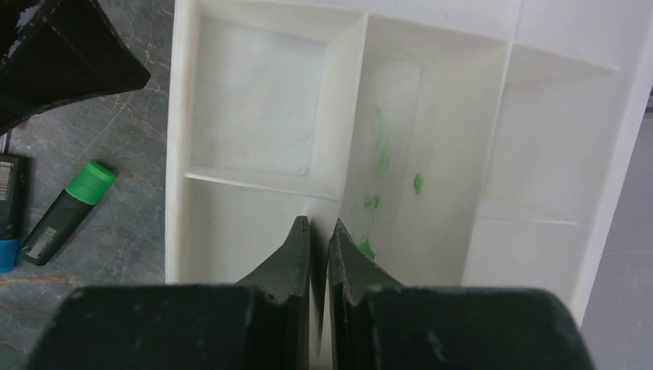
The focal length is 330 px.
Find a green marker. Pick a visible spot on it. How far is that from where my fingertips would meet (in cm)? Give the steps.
Where the fingertips would meet: pixel (321, 223), depth ≈ 15.0 cm
Green marker: pixel (80, 196), depth ≈ 29.5 cm
Ahead = object depth − fingertip depth = 29.5 − 15.0 = 14.5 cm
Right of the fingertips ≈ -21.7 cm
Down from the fingertips ≈ -0.8 cm
Straight-line distance = √(ahead² + right² + down²) = √(14.5² + (-21.7)² + (-0.8)²) = 26.1 cm
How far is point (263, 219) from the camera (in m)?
0.15
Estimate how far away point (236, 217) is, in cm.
15.3
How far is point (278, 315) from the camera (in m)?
0.04
